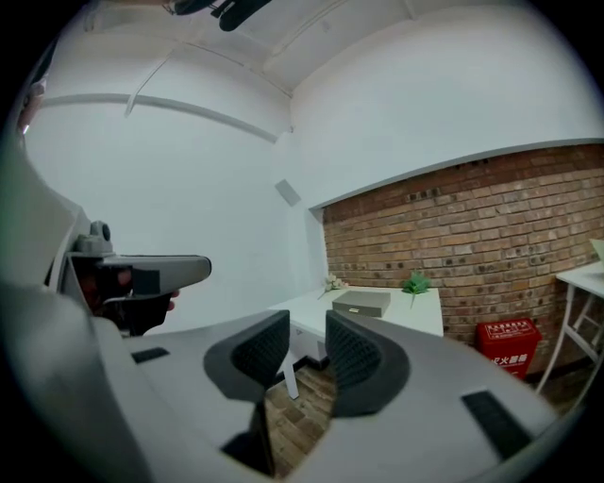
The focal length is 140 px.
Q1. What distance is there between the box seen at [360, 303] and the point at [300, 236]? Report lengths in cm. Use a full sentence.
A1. The segment joining the box seen at [360, 303] and the point at [300, 236] has a length of 71 cm.

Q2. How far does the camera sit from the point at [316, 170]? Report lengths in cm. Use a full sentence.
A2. The z-distance from the camera to the point at [316, 170] is 110 cm.

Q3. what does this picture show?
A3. A fisheye view past a gripper's dark fingers into a room with white walls, a brick section, a white table holding a flat grey box and some plants, and a red container on the floor.

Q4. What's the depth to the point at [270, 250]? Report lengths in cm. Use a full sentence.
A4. The distance between the lens and the point at [270, 250] is 105 cm.

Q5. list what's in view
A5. gripper fingers, white tables, flat grey box, green plant, flowers, red bin, brick wall

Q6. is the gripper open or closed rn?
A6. The gripper is open, with a gap between its two fingers.

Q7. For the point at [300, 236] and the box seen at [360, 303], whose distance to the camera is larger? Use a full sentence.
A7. As for the point at [300, 236] and the box seen at [360, 303], the farther away is the point at [300, 236].

